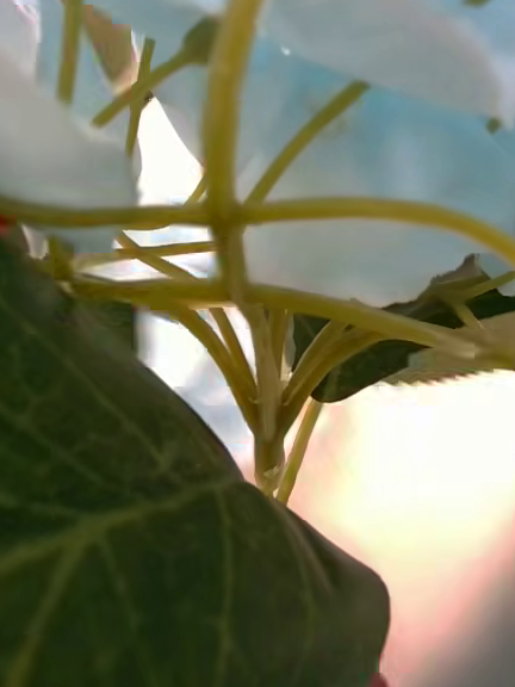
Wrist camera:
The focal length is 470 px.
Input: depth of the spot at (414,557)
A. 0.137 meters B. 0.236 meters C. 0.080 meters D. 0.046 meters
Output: B
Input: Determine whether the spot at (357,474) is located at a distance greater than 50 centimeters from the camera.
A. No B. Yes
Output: A
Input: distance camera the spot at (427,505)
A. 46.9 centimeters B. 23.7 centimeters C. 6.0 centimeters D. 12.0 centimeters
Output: B
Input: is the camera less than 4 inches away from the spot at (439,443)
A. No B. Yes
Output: A
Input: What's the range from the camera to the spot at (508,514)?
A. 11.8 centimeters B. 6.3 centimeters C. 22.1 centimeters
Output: C
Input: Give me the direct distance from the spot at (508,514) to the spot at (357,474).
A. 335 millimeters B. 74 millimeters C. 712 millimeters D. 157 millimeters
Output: B
